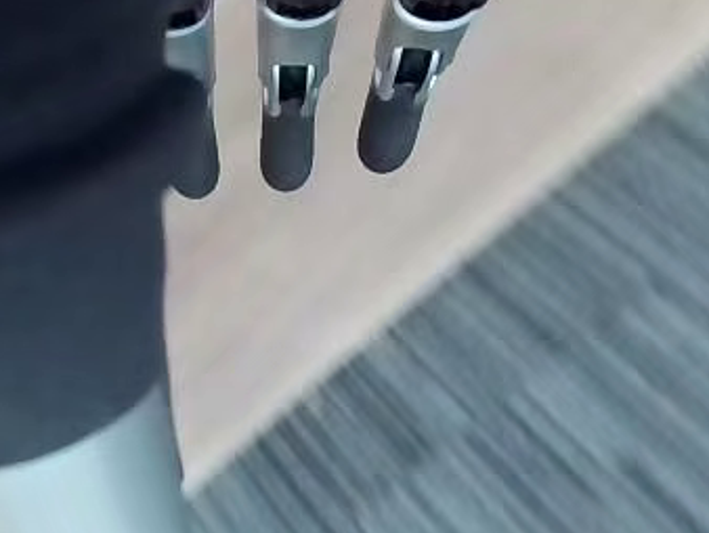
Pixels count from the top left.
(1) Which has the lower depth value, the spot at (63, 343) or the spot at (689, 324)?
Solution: the spot at (63, 343)
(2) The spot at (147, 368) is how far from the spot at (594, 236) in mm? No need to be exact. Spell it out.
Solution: five hundred sixty millimetres
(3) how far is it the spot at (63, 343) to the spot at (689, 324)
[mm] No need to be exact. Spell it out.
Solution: five hundred sixty-two millimetres
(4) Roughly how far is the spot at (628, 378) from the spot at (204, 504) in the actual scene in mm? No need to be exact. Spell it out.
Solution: three hundred seventy-nine millimetres
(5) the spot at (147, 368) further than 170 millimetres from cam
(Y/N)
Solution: N
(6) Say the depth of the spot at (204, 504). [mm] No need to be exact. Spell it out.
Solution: five hundred eighty-five millimetres
